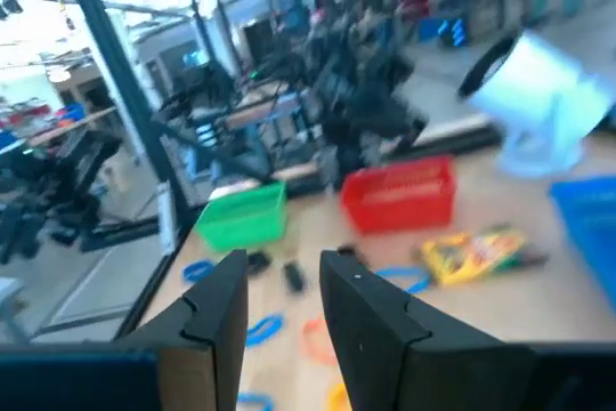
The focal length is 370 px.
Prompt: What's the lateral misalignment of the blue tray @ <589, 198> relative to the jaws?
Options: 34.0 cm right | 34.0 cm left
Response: 34.0 cm right

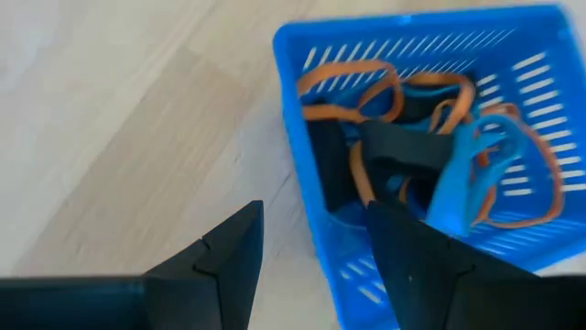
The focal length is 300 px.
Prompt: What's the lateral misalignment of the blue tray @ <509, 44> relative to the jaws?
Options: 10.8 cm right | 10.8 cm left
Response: 10.8 cm right

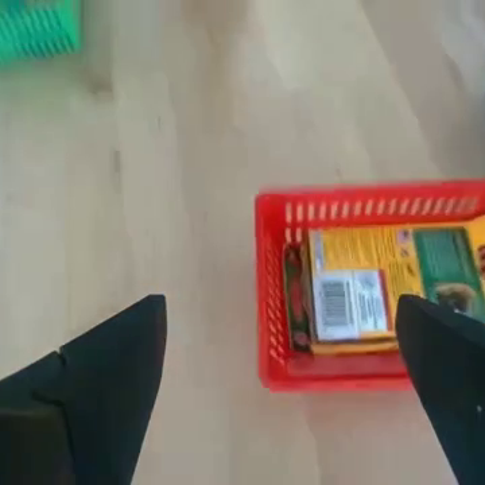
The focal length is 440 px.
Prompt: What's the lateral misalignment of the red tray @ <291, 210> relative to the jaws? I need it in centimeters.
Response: 1.7 cm right

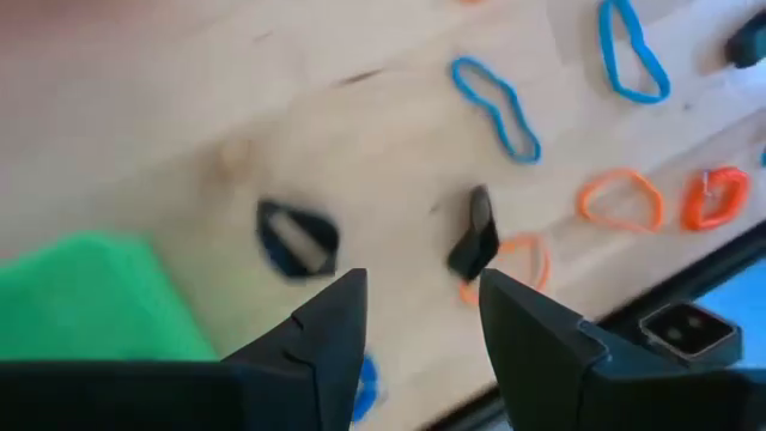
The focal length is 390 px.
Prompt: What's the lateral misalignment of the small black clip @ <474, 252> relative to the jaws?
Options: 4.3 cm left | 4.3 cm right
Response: 4.3 cm right

